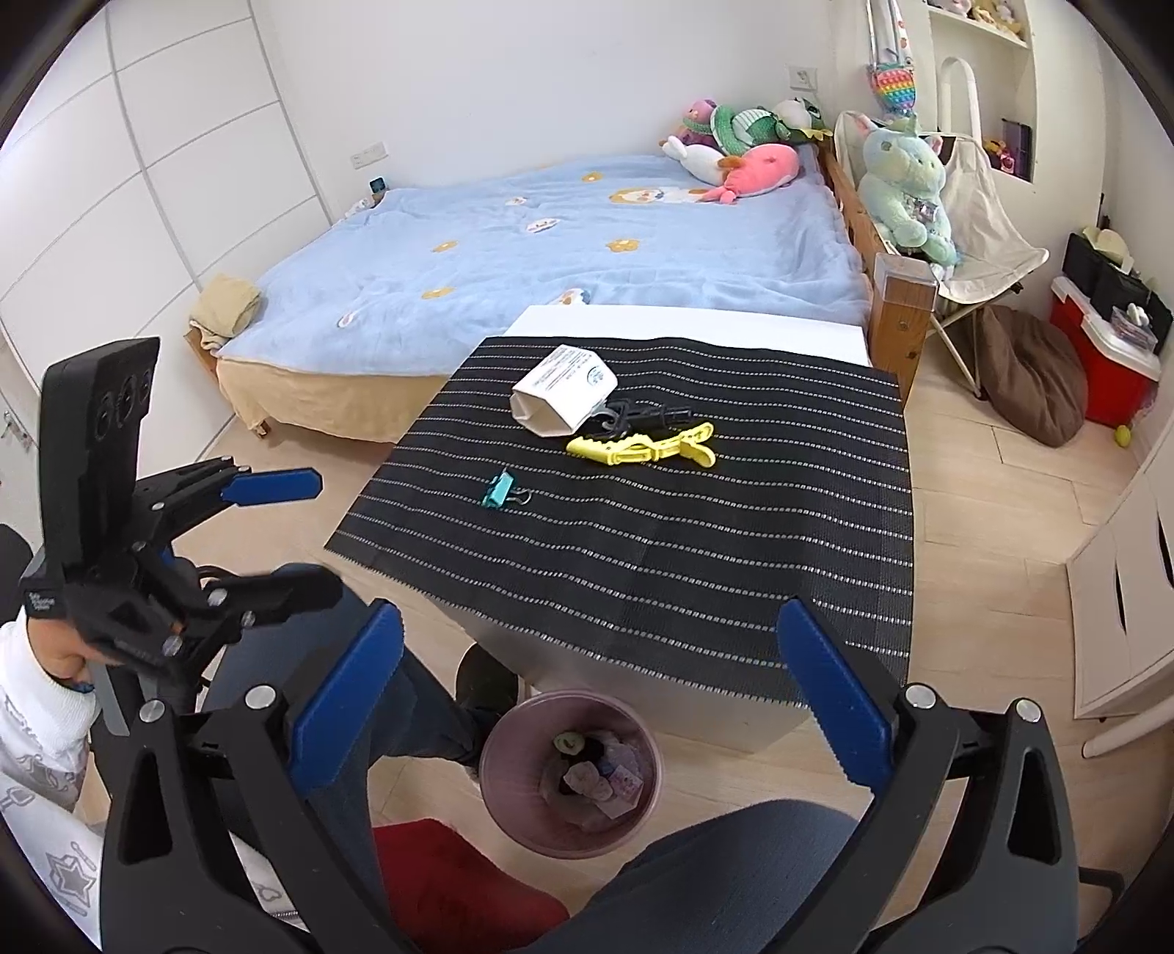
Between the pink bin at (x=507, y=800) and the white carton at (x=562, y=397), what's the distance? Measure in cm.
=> 47.8
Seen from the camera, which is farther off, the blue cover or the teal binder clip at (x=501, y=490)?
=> blue cover
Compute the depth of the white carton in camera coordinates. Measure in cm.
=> 33.1
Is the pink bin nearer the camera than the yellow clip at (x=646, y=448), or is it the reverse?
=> yellow clip
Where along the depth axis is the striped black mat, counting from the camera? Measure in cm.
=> 27.0
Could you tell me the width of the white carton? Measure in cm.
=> 8.2
